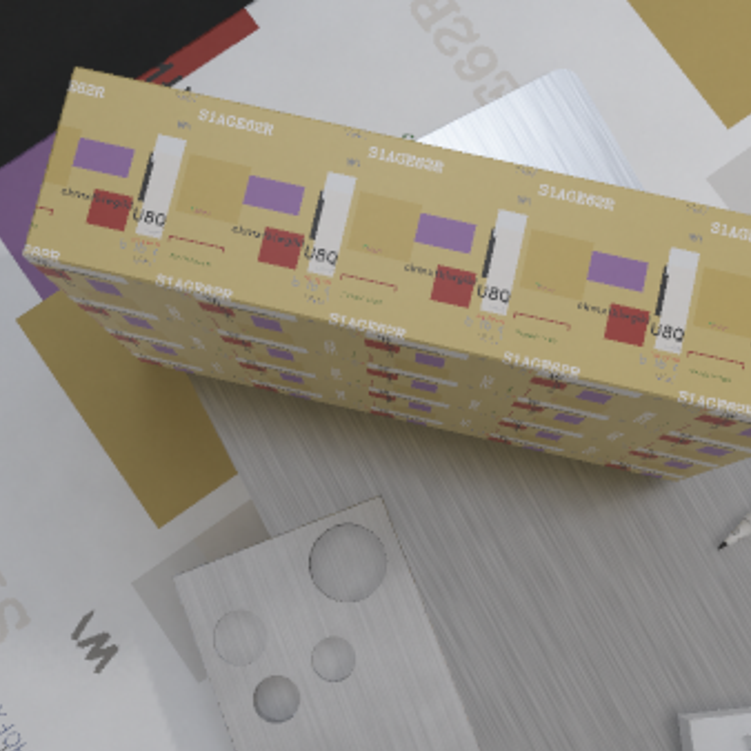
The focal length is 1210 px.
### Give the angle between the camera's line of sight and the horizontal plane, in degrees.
81

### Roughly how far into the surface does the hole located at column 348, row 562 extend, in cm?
1.0

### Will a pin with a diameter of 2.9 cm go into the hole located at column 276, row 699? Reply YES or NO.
NO.

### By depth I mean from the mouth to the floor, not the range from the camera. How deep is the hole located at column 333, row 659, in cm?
0.7

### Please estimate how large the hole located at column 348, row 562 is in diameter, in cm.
3.2

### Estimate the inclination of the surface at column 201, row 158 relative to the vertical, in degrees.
90

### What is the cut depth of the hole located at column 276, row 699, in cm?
1.4

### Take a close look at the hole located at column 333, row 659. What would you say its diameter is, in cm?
1.8

